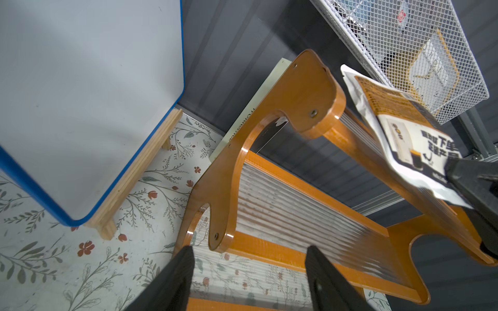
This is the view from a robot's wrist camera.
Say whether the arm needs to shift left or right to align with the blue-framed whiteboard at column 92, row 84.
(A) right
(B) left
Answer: (B)
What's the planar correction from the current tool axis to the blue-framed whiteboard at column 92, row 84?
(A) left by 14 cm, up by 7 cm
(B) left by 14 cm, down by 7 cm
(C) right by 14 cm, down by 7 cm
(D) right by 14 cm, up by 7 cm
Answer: (A)
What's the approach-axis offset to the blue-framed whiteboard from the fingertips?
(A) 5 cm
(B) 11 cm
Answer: (B)
